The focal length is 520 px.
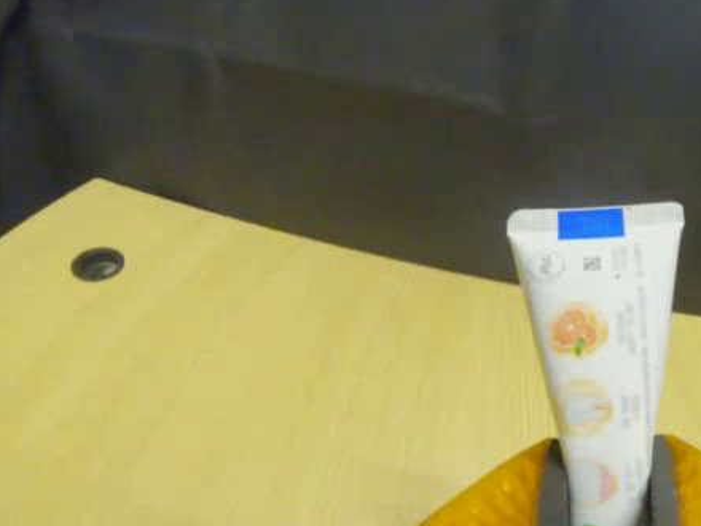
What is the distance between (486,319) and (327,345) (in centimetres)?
14.5

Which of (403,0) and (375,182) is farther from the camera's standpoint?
(375,182)

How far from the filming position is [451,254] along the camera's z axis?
49.0 cm

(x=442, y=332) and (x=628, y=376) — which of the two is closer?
(x=628, y=376)

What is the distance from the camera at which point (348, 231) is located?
51.4cm

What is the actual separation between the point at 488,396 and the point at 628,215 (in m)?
0.300

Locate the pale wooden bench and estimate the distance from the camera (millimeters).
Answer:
(227, 400), 342 millimeters

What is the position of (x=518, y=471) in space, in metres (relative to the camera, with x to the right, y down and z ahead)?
(0.038, 0.062, 0.118)

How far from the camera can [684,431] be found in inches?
12.24

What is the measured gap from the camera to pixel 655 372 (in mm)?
92

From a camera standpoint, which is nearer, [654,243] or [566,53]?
[654,243]

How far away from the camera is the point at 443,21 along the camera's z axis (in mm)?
368

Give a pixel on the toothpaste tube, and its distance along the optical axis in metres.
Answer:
(596, 335), 0.092 metres

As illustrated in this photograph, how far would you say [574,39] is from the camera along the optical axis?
13.31 inches

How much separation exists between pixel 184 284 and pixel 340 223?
0.171 meters

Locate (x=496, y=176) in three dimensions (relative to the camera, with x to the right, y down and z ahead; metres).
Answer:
(0.126, -0.087, 0.429)

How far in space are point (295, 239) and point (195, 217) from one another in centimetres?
12.4

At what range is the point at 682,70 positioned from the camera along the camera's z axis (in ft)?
1.039

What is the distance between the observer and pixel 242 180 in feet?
1.716
